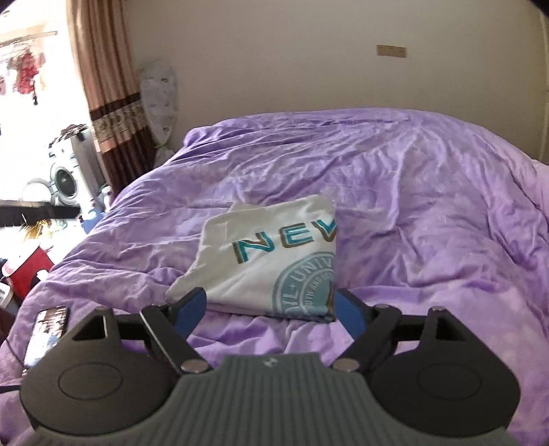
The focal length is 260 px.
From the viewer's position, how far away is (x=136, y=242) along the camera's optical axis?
0.517 metres

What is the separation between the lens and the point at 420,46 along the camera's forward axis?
1.347 m

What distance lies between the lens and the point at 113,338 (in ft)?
0.202

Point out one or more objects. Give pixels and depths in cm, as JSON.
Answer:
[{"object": "purple bed", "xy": [429, 213], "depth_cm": 47.8}, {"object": "folded white shirt", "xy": [271, 264], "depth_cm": 39.3}]

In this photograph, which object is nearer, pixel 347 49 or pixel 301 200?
pixel 301 200

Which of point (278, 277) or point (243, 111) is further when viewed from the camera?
point (243, 111)

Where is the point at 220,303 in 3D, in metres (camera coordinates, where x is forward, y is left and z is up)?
(0.347, 0.071, -0.101)

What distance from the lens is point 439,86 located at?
58.05 inches

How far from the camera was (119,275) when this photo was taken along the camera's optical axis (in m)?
0.384

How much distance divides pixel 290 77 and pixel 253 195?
157.3cm

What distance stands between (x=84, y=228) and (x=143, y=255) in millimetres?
1462

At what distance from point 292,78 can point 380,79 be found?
0.687 metres

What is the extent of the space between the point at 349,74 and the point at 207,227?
5.877 feet

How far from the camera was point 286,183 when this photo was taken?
66.7cm

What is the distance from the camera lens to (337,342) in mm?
251

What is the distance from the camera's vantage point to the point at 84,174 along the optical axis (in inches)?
67.19

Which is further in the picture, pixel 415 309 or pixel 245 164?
pixel 245 164

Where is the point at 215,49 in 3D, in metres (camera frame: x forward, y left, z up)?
(1.653, 0.442, 1.462)
